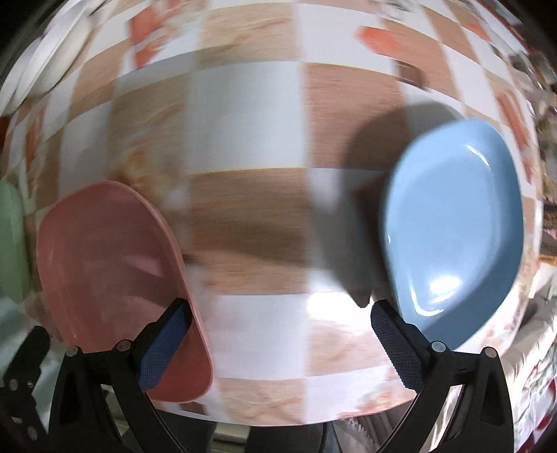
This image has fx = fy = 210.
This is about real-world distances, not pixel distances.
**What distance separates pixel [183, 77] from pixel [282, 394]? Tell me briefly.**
22.8 centimeters

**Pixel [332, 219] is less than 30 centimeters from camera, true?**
yes

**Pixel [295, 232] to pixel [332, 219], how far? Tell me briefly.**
Somewhere around 2.1 centimeters.

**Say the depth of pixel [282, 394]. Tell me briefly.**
Around 13.3 centimeters.

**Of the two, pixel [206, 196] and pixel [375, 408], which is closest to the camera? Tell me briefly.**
Looks like pixel [206, 196].

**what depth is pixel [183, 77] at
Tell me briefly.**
Looks like 9.3 centimeters.

